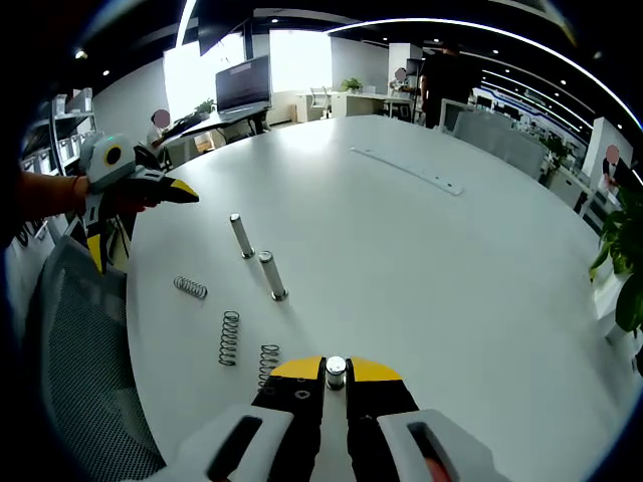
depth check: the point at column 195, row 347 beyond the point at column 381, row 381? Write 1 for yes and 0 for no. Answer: 1
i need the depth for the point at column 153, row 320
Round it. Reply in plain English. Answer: About 18 cm.
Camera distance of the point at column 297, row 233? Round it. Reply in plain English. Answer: It's about 28 cm away.
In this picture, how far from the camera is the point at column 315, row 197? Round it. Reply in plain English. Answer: Its depth is about 34 cm.
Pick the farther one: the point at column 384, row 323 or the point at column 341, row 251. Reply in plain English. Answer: It would be the point at column 341, row 251.
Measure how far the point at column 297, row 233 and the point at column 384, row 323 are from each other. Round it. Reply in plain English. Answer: Roughly 16 cm in a straight line.
